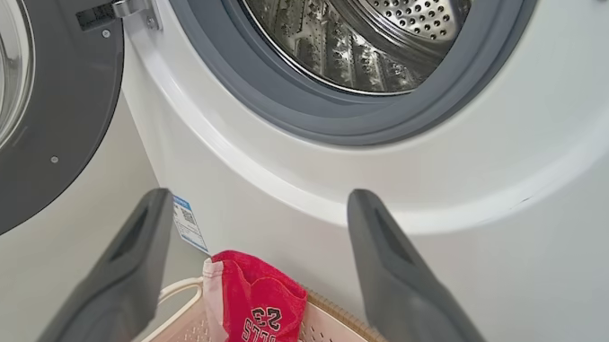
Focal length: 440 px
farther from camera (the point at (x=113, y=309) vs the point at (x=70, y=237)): point at (x=70, y=237)
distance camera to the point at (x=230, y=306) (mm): 510
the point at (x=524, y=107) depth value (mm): 293
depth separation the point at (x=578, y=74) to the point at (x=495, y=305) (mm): 113
